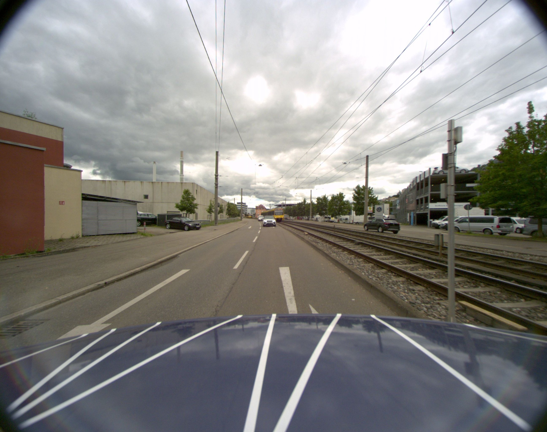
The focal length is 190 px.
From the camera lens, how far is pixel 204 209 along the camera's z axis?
4132 centimetres

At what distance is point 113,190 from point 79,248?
30.6 metres

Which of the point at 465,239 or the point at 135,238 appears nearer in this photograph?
the point at 135,238

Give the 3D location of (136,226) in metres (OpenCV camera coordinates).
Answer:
(-9.71, 0.56, 13.45)

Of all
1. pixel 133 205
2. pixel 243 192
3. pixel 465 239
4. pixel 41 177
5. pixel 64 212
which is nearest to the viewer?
pixel 41 177

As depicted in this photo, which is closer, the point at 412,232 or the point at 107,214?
the point at 107,214

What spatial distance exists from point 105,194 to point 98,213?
2785cm

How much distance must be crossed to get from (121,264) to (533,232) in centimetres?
2626

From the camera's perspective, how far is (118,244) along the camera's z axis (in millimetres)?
10595

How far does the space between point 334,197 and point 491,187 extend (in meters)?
33.1

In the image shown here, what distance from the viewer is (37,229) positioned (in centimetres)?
731

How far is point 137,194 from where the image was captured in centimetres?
3310

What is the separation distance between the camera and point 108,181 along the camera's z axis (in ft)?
107

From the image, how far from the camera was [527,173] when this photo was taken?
1329 centimetres

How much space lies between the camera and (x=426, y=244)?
34.9 ft

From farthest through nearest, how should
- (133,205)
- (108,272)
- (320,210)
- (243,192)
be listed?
(243,192)
(320,210)
(133,205)
(108,272)

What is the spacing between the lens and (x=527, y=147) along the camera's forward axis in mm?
14319

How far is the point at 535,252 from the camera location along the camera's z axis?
406 inches

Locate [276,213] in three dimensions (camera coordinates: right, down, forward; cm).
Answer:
(49, -133, 5190)

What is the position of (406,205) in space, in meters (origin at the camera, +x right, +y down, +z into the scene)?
(31.11, -2.84, 45.18)

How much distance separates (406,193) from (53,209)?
56044 mm

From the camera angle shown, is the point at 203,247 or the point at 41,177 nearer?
the point at 41,177

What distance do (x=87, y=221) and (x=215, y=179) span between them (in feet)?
61.3
